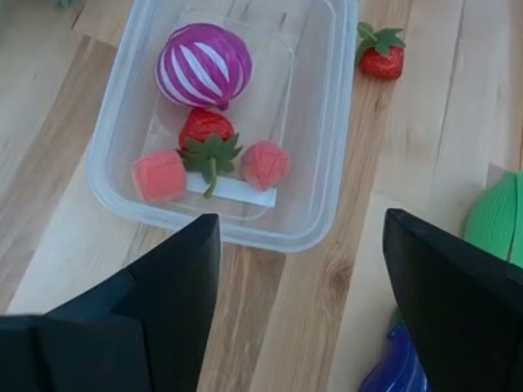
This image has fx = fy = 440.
Input: Please indicate whether the striped purple ball is to the left or right of the robot's gripper in the image.
A: left B: right
Output: A
Input: is the red strawberry at (206,124) on the left of the claw?
A: Yes B: No
Output: A
Input: Which vertical direction in the image takes the gripper away from the striped purple ball, down or up?
A: up B: down
Output: B
